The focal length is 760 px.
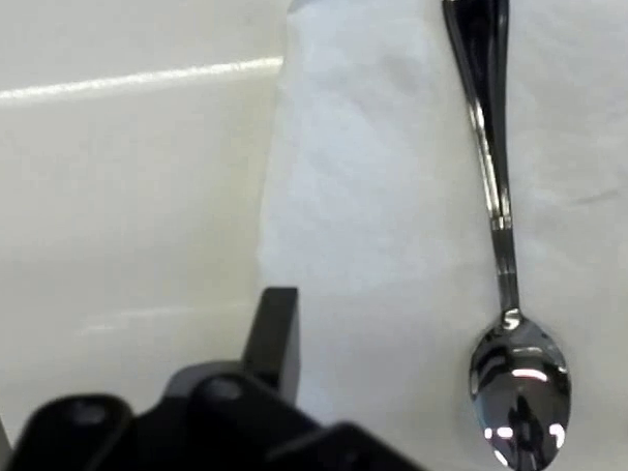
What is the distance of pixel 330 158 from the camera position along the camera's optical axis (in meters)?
0.246

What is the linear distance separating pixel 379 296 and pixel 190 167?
78mm

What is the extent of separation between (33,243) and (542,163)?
178 mm

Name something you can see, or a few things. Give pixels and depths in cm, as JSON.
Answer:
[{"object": "white paper sheet", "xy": [374, 155], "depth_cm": 24.3}, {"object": "white counter", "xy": [53, 21], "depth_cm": 24.4}]

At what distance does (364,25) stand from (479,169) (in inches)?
2.27

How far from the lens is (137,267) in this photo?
27.3cm

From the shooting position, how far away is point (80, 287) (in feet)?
0.918

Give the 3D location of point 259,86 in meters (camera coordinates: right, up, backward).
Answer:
(-0.017, 0.047, -0.242)

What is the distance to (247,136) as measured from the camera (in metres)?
0.249

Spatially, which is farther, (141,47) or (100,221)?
(100,221)

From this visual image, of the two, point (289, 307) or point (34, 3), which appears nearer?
point (289, 307)

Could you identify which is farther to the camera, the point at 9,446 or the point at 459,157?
the point at 9,446

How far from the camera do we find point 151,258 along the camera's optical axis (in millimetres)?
271

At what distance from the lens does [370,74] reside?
0.766ft

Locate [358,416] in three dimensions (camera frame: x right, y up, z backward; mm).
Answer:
(17, -68, -283)

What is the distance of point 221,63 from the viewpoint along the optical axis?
9.49 inches

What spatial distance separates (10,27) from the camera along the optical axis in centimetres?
24.6
